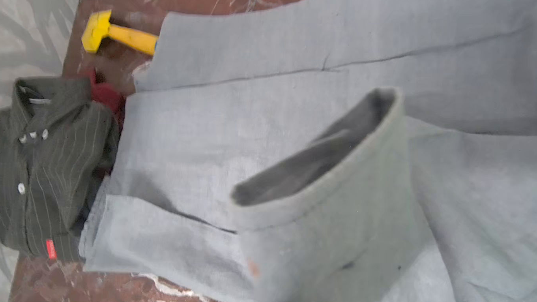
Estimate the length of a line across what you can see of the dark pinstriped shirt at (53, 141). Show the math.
True size ≈ 23.6 cm
Edges: (16, 249), (75, 78)
Size in the image = √((75 - 16)² + (249 - 78)²) = 181 px
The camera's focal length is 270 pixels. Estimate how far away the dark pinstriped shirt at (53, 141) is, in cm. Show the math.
Distance = focal length · true size / size in the image = 270 · 23.6 / 181 = 35.2 cm
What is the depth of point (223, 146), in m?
0.335
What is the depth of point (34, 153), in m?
0.367
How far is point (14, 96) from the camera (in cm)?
40.4
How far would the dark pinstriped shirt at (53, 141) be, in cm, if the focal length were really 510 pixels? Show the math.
Distance = focal length · true size / size in the image = 510 · 23.6 / 181 = 66.5 cm
